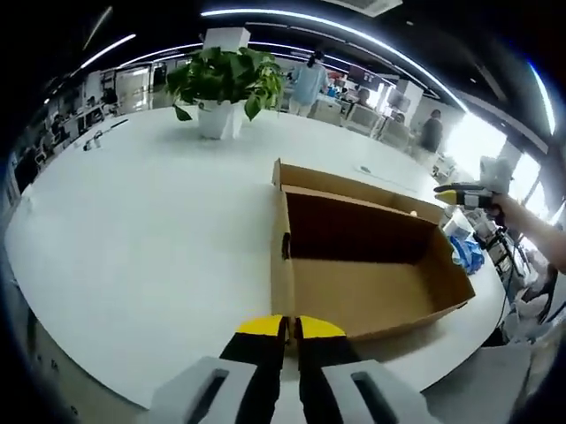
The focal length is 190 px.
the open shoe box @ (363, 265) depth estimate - 10.5 inches
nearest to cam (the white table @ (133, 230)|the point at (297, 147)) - the white table @ (133, 230)
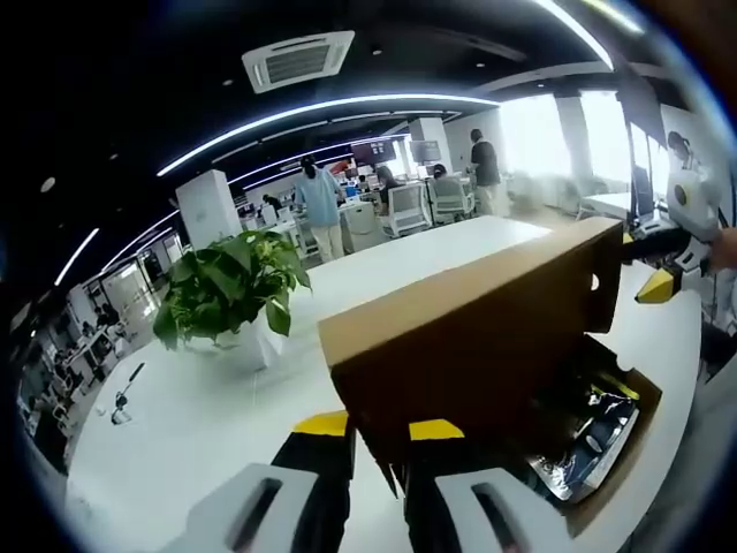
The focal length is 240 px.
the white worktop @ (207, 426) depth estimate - 13.8 inches
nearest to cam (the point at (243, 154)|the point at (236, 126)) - the point at (236, 126)
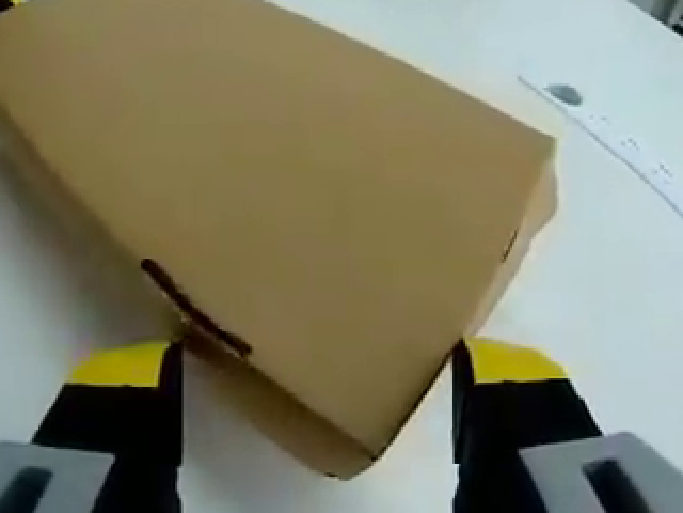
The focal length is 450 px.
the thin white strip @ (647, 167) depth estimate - 13.3 inches
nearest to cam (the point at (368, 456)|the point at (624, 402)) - the point at (368, 456)
